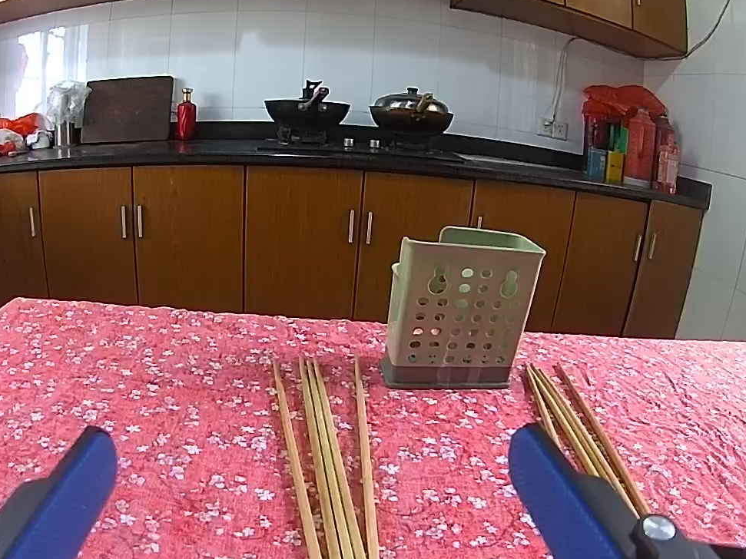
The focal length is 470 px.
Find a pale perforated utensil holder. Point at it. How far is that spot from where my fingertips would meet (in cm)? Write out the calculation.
Where the fingertips would meet: pixel (314, 422), depth ~ 13.1 cm
Pale perforated utensil holder: pixel (464, 289), depth ~ 38.7 cm
Ahead = object depth - fingertip depth = 38.7 - 13.1 = 25.6 cm
Right of the fingertips ~ 12.6 cm
Down from the fingertips ~ -4.4 cm
Straight-line distance = sqrt(ahead**2 + right**2 + down**2) = sqrt(25.6**2 + 12.6**2 + (-4.4)**2) = 28.9 cm
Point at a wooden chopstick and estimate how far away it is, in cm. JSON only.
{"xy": [285, 410], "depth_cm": 37.0}
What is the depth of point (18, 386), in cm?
36.6
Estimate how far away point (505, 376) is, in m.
0.427
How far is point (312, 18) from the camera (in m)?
1.725
